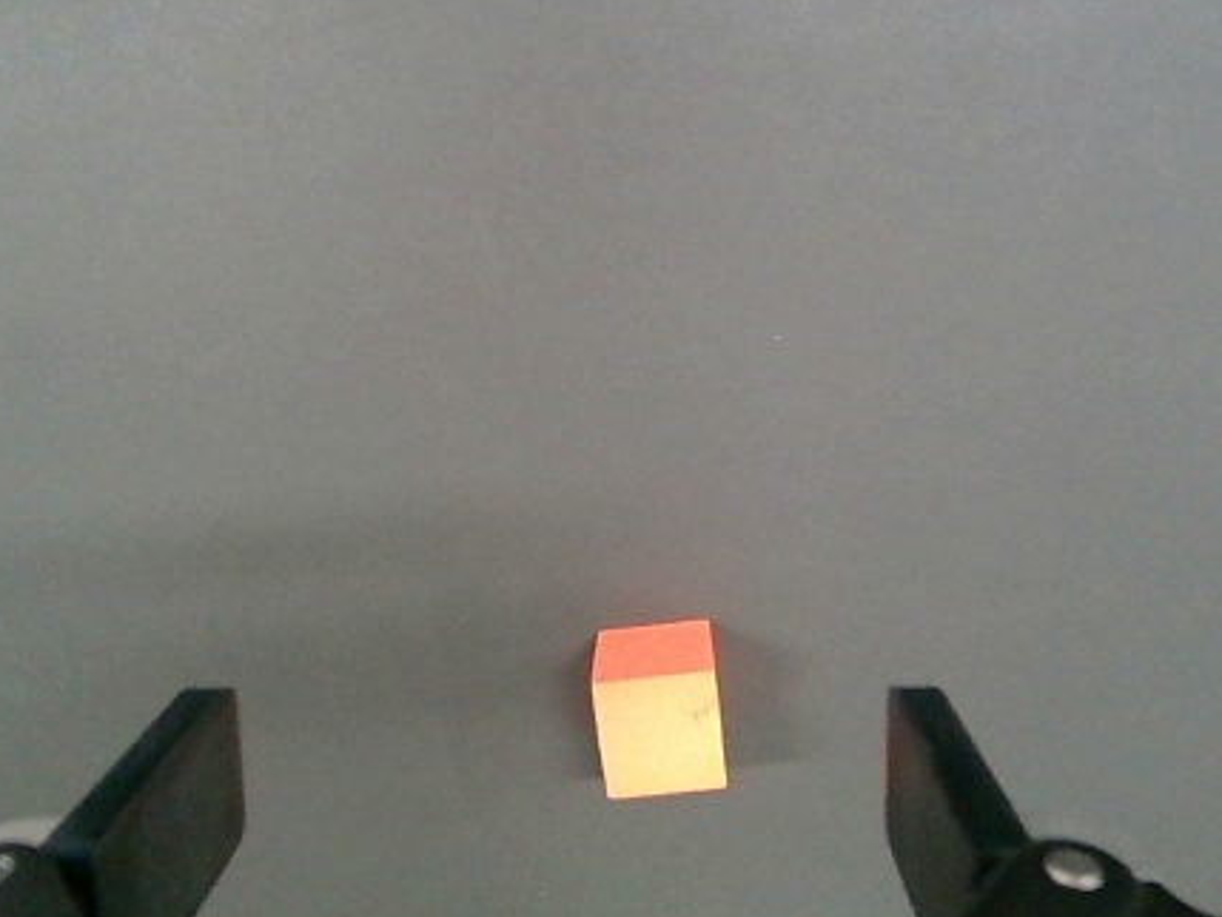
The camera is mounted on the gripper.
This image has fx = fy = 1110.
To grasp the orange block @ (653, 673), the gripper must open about 0.06 metres.
